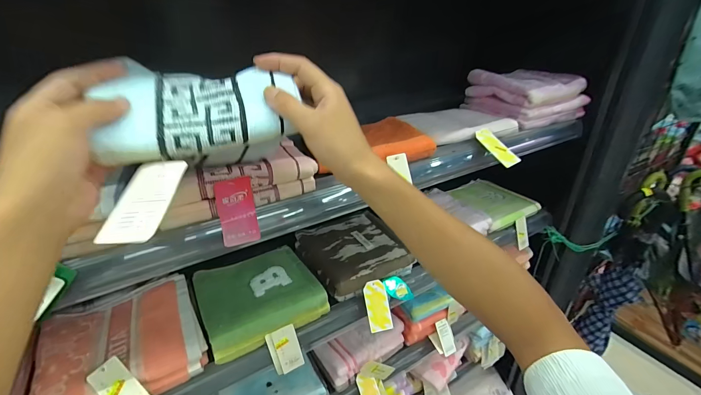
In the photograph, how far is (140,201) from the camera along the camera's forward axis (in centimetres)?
23.3

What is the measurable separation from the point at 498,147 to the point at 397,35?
49.5 centimetres

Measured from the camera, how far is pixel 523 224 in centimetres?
77.2

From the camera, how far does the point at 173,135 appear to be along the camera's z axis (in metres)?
0.26

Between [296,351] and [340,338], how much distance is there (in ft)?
0.65

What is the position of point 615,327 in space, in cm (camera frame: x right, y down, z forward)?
(167.2, 82.0, 197.4)

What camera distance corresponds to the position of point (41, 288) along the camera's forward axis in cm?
21.3

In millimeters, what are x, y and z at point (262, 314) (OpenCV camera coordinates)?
(-134, 178, 479)

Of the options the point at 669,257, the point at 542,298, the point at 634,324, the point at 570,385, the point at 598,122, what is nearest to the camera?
the point at 570,385

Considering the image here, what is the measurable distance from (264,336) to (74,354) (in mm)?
244

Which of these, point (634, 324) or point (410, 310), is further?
point (634, 324)

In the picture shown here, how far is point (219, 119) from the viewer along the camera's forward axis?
0.898 ft

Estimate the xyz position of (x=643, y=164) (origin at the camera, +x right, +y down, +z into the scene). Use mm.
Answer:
(789, -88, 842)

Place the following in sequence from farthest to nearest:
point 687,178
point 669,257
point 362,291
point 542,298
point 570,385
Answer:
point 669,257, point 687,178, point 362,291, point 542,298, point 570,385

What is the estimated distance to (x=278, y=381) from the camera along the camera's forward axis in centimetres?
63.0

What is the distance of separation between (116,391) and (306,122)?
16.19 inches

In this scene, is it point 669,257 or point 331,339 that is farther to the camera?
point 669,257

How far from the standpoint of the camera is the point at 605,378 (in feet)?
0.86

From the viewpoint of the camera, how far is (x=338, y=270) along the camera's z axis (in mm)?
554

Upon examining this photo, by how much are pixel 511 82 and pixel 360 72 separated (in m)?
0.46

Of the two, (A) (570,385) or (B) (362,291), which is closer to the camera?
(A) (570,385)

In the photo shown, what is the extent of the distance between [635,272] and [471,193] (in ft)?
1.64

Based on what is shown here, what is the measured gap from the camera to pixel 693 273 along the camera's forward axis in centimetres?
93.8
